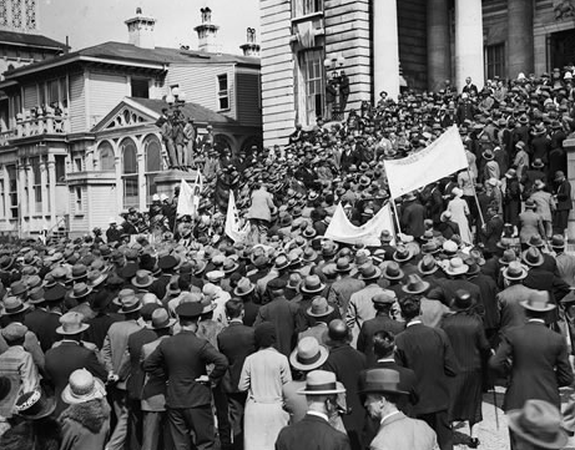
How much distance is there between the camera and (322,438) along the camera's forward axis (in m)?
5.76

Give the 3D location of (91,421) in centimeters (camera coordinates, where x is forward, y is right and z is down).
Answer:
(642, -152, 153)

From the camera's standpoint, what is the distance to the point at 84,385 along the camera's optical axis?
6609mm

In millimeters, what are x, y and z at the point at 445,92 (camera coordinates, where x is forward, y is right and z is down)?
(28300, 5519, -4608)

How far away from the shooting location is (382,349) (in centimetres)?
732

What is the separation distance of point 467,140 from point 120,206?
95.5 ft

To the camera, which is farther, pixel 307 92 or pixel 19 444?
pixel 307 92

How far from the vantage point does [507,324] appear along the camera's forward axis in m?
10.0

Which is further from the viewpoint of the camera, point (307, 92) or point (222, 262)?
point (307, 92)

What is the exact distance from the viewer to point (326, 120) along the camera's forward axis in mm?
34768

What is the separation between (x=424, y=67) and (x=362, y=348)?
31.0 meters

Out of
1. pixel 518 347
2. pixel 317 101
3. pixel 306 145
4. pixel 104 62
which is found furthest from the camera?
pixel 104 62

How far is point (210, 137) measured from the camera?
4312cm

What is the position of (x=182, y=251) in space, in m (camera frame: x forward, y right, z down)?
(15.74, -2.00, 0.50)

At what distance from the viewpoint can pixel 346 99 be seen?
34178mm

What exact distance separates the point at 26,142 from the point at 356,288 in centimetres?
4536

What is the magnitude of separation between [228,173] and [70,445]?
847 inches

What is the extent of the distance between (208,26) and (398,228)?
47689 mm

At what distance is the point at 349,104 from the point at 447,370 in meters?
28.1

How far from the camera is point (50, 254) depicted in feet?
65.5

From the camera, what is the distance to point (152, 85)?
5135 cm

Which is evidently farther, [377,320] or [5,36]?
[5,36]

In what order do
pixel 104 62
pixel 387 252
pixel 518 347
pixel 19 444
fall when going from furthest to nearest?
pixel 104 62 > pixel 387 252 > pixel 518 347 > pixel 19 444
